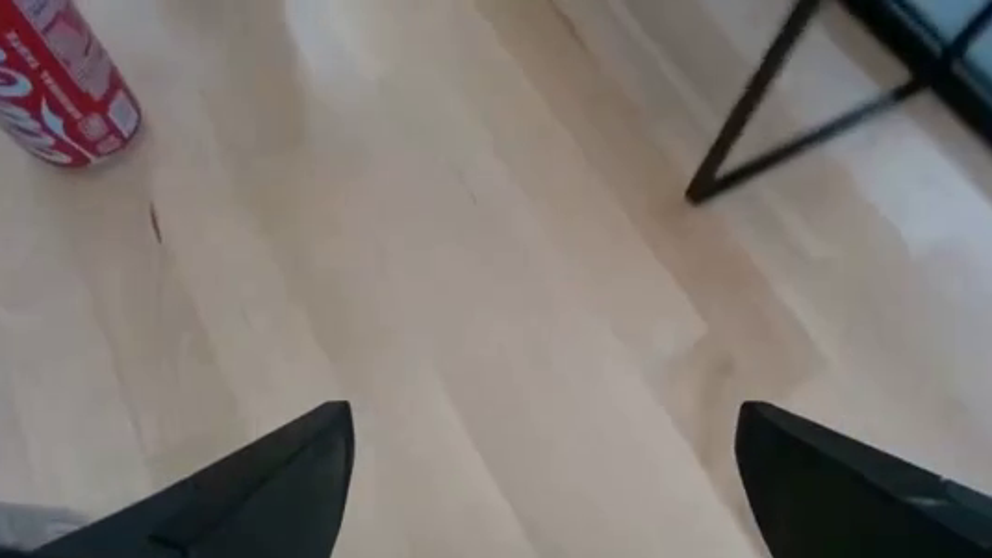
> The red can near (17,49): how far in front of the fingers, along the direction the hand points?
Roughly 7.8 inches.
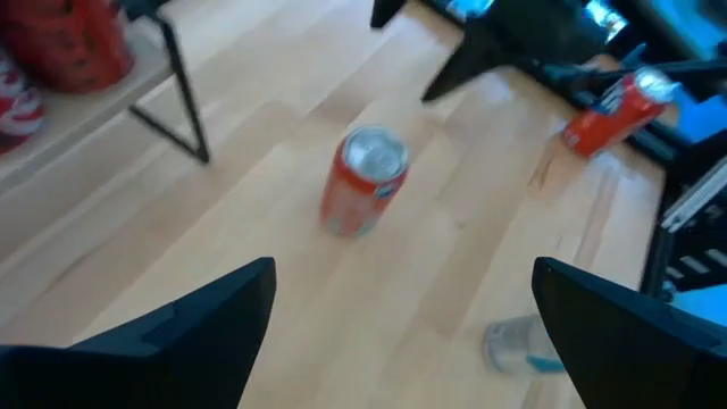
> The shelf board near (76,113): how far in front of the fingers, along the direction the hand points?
Roughly 5.5 inches.
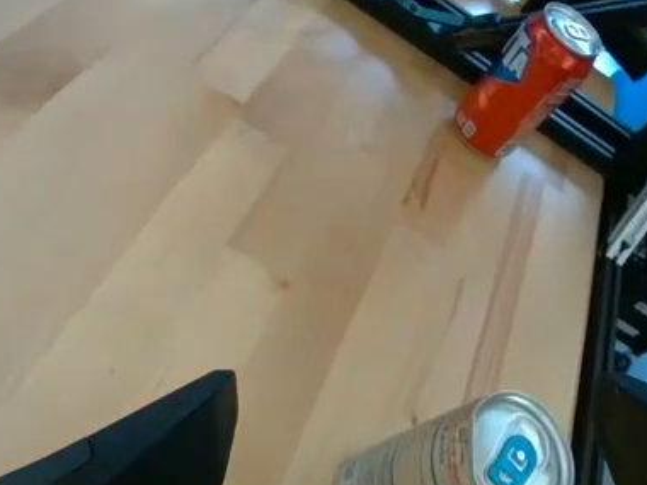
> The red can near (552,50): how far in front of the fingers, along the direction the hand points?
Roughly 13.6 inches.
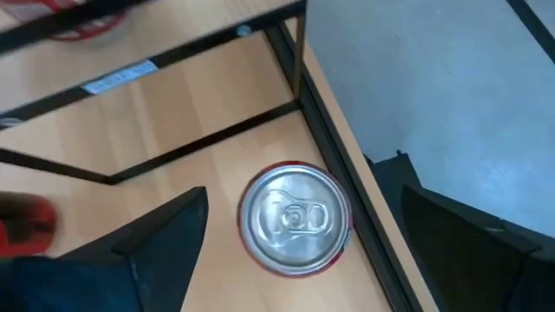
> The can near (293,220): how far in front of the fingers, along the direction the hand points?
Roughly 1.0 inches.
